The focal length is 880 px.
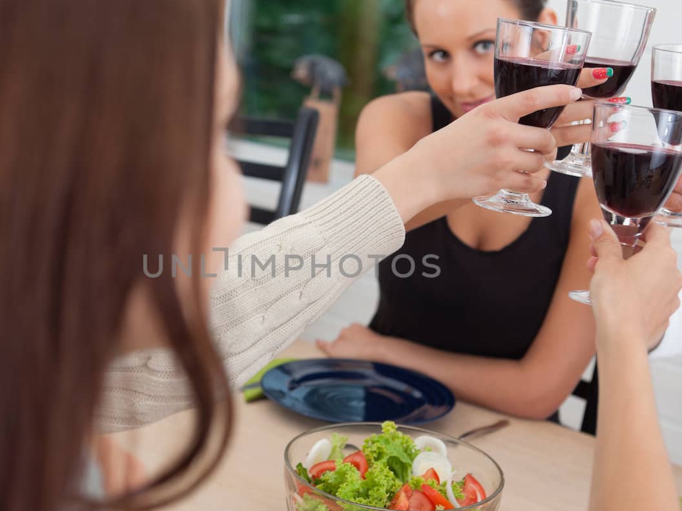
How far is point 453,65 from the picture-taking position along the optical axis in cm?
186

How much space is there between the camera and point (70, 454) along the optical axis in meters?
0.51

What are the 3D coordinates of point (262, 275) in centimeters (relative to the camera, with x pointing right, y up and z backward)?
(-10, -3, -113)

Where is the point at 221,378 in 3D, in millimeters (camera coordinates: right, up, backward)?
(-79, -81, -578)

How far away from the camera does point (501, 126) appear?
1.08 meters

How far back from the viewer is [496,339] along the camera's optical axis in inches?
74.8

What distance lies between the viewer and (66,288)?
1.62ft

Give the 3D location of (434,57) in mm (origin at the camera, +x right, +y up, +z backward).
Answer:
(199, 425, -1911)

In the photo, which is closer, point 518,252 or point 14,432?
point 14,432

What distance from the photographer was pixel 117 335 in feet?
1.77

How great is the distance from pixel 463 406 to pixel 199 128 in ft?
3.60

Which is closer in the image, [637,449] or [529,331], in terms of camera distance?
[637,449]

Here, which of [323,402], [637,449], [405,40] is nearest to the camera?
[637,449]

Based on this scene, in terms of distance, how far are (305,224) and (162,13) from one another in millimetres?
650

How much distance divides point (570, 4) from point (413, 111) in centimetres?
100

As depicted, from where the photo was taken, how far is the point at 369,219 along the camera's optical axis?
3.73ft

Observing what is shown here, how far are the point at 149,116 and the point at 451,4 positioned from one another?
4.72 ft

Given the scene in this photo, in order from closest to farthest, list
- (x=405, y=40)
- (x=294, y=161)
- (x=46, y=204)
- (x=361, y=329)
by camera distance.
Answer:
(x=46, y=204) < (x=361, y=329) < (x=294, y=161) < (x=405, y=40)

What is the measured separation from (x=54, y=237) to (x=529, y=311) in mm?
1502

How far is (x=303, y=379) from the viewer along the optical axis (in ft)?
4.94

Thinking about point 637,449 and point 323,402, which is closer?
point 637,449

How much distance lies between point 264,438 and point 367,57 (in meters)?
2.09

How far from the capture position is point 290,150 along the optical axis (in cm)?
214
